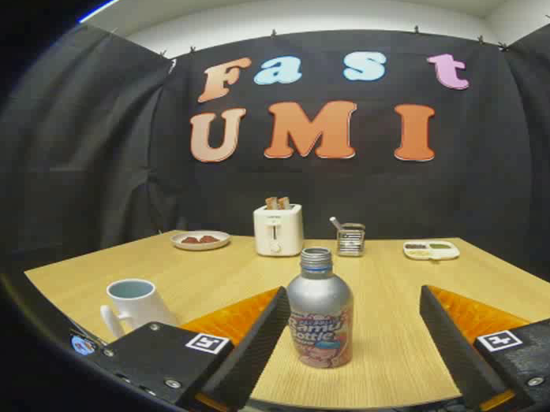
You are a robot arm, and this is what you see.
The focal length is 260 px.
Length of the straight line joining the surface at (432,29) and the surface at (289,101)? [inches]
30.2 in
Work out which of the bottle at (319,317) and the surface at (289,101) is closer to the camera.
The bottle at (319,317)
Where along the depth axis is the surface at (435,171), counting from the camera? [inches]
30.4 in
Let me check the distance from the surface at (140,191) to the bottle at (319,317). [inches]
40.5 in
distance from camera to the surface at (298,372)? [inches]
8.6 in
